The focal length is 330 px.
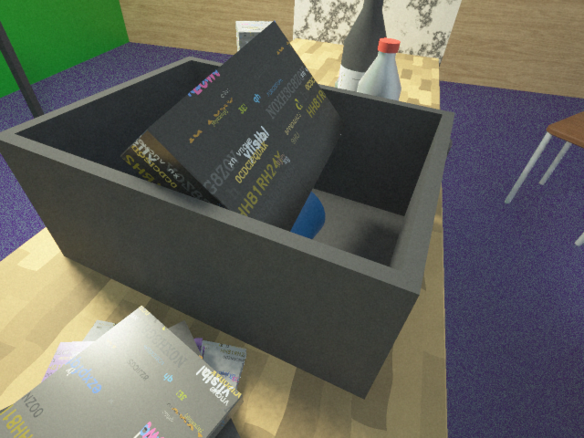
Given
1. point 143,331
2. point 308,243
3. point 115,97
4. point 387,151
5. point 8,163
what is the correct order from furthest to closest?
1. point 387,151
2. point 115,97
3. point 8,163
4. point 143,331
5. point 308,243

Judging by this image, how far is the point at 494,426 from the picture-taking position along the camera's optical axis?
1.019 m

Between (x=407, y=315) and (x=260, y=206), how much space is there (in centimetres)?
15.0

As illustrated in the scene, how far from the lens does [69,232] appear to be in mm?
370

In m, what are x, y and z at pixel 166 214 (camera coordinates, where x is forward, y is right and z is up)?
(0.266, -0.101, 0.003)

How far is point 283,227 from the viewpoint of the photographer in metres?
0.310

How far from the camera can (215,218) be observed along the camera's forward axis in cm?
24.3

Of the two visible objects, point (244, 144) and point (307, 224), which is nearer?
point (244, 144)

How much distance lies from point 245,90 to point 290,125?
0.199 feet

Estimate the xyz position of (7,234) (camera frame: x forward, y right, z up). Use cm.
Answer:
(150.4, -129.6, -7.3)

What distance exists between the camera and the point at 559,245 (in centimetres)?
163.8

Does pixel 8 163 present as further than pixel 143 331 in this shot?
Yes

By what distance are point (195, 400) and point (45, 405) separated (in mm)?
108

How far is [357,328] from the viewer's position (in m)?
0.250

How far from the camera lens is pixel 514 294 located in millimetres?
1401

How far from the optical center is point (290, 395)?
314 mm

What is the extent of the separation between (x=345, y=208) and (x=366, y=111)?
0.496 feet

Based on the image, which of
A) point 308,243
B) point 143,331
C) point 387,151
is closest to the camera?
point 308,243

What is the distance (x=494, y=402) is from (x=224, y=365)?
1.135 m

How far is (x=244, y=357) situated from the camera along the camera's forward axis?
32.9 centimetres

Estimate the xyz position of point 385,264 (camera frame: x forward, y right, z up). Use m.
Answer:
(0.440, 0.125, -0.060)

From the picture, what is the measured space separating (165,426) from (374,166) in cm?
39.7
